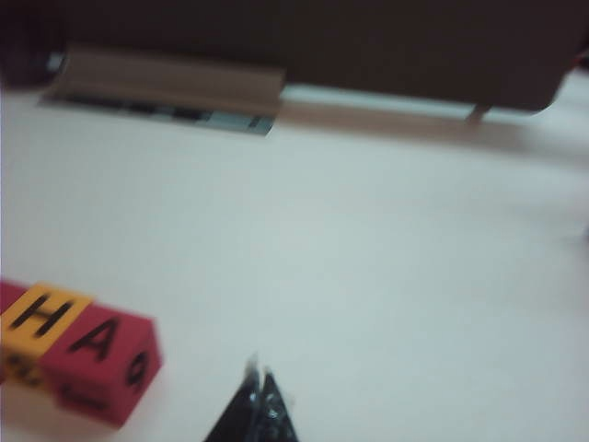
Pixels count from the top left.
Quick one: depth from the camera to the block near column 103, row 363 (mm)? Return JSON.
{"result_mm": 257}
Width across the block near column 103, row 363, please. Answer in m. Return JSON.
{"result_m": 0.067}
